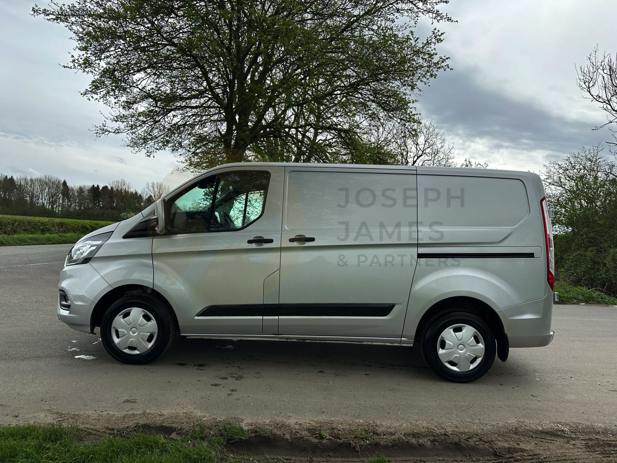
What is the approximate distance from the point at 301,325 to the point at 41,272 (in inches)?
392

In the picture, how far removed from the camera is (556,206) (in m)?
20.5

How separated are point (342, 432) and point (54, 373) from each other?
115 inches

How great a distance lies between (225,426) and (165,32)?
41.0ft

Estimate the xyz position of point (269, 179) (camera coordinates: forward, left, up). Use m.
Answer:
(4.66, 0.40, 0.53)

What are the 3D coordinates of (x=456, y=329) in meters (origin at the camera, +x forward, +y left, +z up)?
(4.40, -1.44, -0.95)

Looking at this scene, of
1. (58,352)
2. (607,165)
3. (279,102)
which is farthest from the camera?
(607,165)

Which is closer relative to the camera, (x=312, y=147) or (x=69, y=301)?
(x=69, y=301)

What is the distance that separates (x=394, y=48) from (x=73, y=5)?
31.6 feet

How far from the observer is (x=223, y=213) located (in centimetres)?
463

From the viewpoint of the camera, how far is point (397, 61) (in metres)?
13.6

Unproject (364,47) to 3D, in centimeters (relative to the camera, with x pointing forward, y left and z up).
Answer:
(1345, -167, 545)

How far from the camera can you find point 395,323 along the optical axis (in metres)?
4.46

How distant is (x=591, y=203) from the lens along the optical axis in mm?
19078

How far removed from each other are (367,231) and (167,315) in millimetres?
2169

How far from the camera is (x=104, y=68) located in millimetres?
13727

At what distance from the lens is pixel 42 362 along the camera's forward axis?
15.4 feet

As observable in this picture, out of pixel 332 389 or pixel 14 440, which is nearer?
pixel 14 440

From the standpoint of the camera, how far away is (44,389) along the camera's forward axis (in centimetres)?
390

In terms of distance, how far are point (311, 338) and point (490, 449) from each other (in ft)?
6.33

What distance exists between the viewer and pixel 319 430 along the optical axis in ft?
10.7

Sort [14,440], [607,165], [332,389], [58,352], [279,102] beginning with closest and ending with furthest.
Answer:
1. [14,440]
2. [332,389]
3. [58,352]
4. [279,102]
5. [607,165]

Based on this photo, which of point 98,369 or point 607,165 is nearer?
point 98,369
